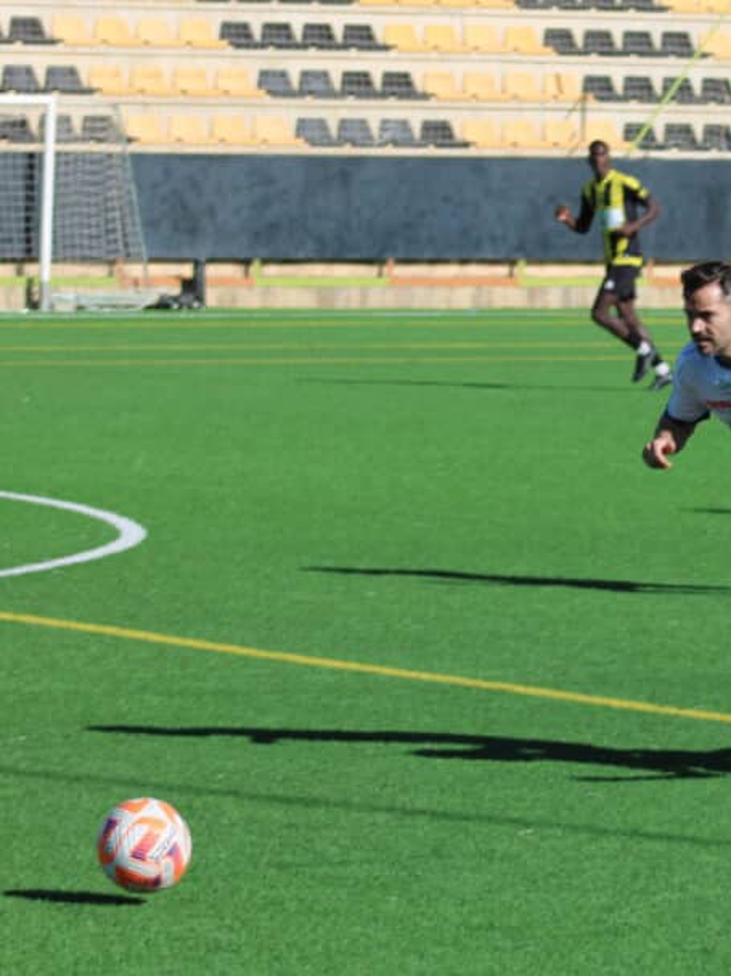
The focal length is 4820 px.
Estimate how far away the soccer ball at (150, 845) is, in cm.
1241.5
